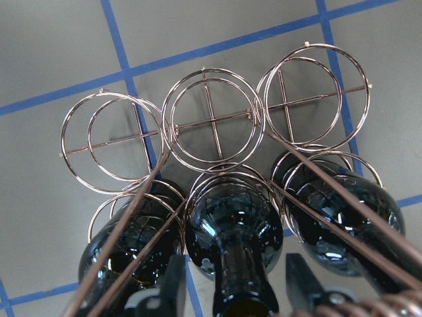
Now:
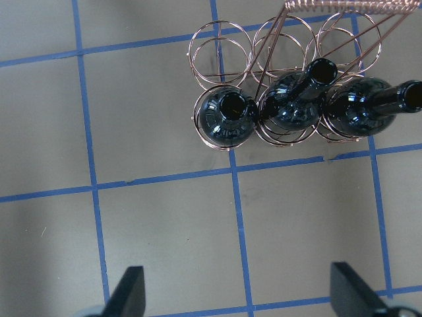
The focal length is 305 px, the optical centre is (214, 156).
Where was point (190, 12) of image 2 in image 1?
[85, 48]
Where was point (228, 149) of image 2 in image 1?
hidden
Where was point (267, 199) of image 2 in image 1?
hidden
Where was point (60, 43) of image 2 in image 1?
out of view
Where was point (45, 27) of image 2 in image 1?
out of view
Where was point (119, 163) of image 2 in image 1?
[30, 270]
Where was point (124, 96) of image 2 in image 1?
[16, 181]
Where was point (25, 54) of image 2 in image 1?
out of view
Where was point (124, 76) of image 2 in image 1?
[10, 154]
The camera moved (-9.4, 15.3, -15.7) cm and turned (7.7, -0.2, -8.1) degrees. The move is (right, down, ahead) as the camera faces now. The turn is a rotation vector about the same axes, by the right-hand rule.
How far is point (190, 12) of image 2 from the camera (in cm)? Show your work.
Match in image 1: (85, 48)
Lens distortion: small
Corrected for the turn = (85, 48) rotated by (-7.7, 0.2, 8.1) degrees = (104, 76)
Disparity in x = 104 - 190 = -86 px
Pixels from centre = 104 - 214 = -110 px
Depth = (focal length * move right - pixels from centre * move ahead) / disparity = (305 * (-9.4) - (-110) * (-15.7)) / (-86) = (-2867 - 1727) / (-86) = -4594 / (-86) = 53.4 cm
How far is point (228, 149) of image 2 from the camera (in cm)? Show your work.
Match in image 1: hidden, so can't triangulate
Depth ≈ 51.8 cm
